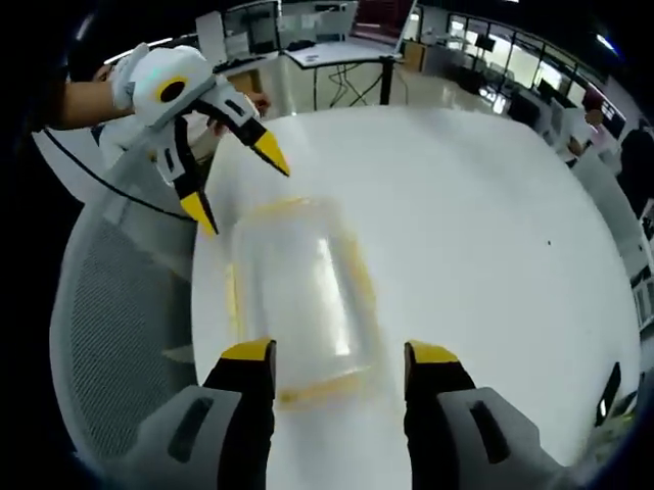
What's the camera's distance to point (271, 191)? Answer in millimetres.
It's 321 mm away.
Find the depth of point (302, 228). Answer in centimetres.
Somewhere near 28.1 cm.
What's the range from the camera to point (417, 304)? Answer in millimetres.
The depth is 225 mm.
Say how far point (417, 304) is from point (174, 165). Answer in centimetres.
Looks like 29.1 cm.
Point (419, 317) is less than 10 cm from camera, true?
no
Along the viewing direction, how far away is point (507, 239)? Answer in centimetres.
I'd estimate 26.4 cm.
